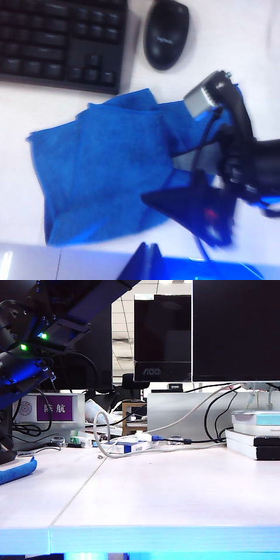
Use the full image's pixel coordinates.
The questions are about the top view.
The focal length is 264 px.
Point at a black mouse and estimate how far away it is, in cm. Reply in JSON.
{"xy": [167, 32], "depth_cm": 36.6}
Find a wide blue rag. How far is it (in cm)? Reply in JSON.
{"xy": [100, 169], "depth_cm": 32.5}
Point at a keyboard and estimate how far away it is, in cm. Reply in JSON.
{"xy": [54, 41], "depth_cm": 33.4}
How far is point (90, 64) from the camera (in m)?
0.340
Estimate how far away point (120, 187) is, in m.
0.325
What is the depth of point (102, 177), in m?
0.325
